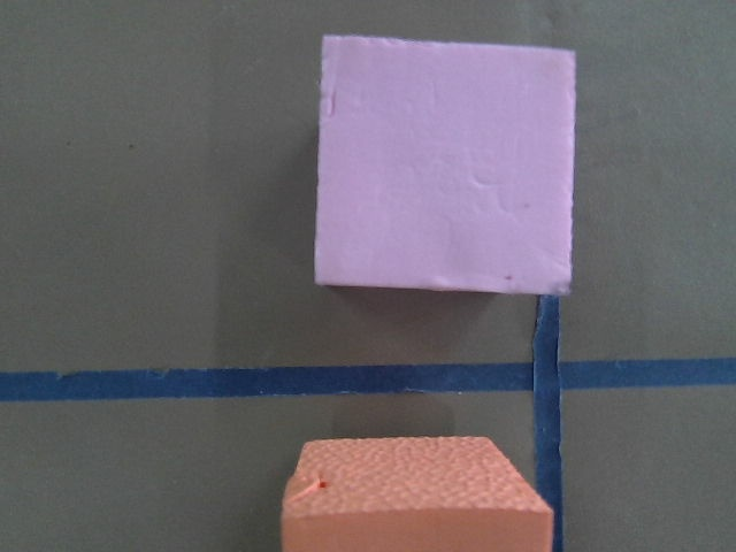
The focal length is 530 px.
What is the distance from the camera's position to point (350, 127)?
0.420 ft

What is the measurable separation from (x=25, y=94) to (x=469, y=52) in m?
0.150

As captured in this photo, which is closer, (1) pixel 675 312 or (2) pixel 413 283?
(2) pixel 413 283

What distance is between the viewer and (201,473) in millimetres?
181

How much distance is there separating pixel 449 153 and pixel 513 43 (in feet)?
0.290

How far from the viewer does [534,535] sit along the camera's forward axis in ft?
0.382

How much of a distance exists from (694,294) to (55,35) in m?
0.242

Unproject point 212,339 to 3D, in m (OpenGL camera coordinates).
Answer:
(-0.053, -0.021, -0.182)

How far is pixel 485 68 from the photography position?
0.130 meters

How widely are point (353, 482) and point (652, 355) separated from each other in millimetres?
124

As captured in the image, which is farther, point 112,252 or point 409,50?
point 112,252

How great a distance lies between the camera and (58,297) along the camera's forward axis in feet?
0.589

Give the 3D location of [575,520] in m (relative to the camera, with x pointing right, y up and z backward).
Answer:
(0.073, -0.085, -0.188)

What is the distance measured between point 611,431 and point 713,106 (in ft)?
0.408

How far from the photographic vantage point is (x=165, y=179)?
18.3 centimetres

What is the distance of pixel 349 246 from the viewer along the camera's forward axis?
12.8 centimetres

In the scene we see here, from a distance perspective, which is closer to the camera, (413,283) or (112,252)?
(413,283)

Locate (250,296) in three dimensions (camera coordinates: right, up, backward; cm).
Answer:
(-4.1, -0.6, -18.4)

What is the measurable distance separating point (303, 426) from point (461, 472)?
6.6cm

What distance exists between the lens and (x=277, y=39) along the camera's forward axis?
186 millimetres

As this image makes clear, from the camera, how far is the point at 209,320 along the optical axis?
18.3 cm
